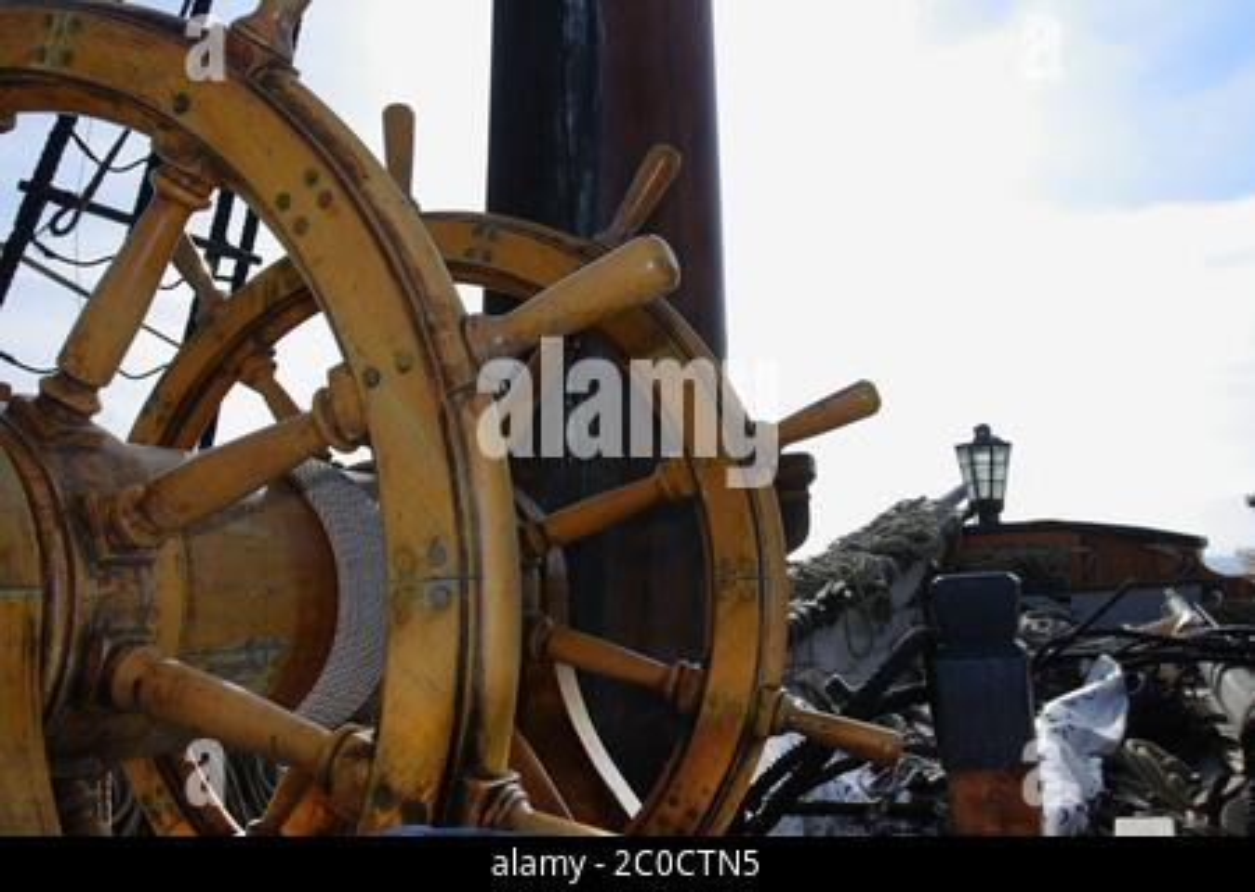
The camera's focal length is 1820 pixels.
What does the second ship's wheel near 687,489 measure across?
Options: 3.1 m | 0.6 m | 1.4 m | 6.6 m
1.4 m
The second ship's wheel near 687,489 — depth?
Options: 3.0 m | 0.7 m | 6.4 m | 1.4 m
3.0 m
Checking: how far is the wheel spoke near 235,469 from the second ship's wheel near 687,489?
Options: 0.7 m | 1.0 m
1.0 m
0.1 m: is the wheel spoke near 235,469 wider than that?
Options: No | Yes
No
